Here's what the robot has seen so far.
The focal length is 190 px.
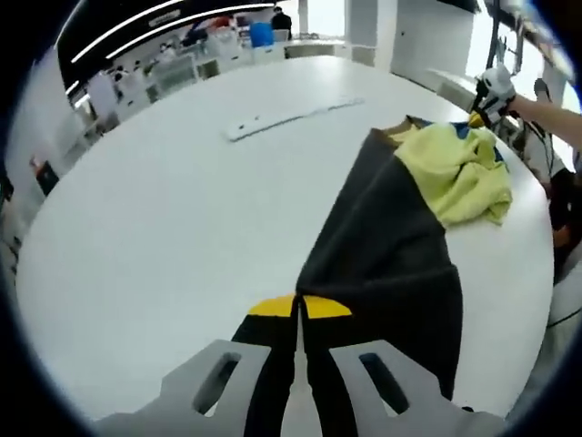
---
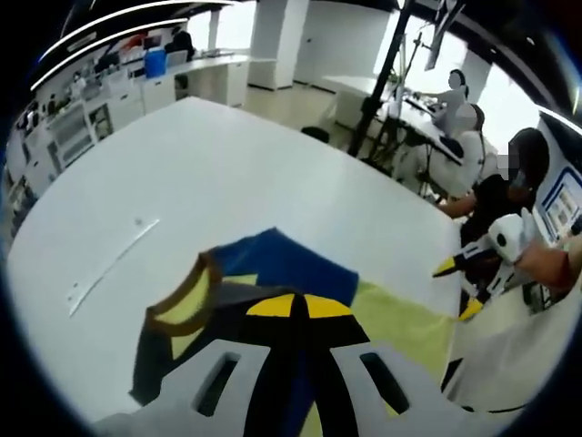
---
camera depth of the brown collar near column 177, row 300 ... 0.200 m
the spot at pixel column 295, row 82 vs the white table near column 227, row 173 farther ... The spot at pixel column 295, row 82
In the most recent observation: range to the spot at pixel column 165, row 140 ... 0.424 m
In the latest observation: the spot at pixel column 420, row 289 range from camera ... 0.273 m
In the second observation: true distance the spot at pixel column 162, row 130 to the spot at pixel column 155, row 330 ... 0.570 m
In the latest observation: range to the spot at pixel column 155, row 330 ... 0.163 m
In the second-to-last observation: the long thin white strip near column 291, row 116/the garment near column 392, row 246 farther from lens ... The long thin white strip
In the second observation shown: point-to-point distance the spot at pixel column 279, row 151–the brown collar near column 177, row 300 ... 0.384 m
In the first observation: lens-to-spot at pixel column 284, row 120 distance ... 0.284 m
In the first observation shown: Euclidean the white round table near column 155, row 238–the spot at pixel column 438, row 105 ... 0.712 m
